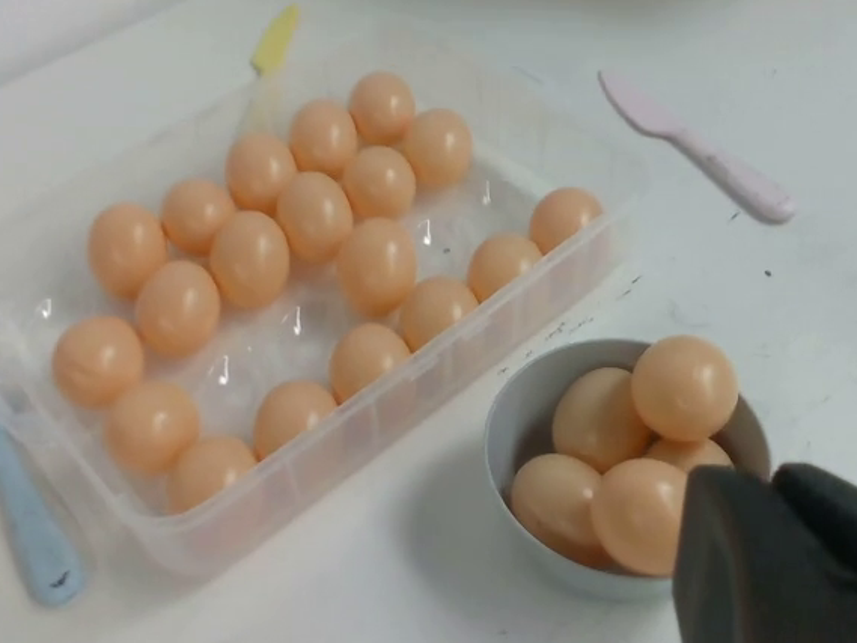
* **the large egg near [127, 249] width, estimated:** 4 cm.
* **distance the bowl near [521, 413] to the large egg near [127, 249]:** 23 cm.
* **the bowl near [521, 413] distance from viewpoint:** 43 cm.
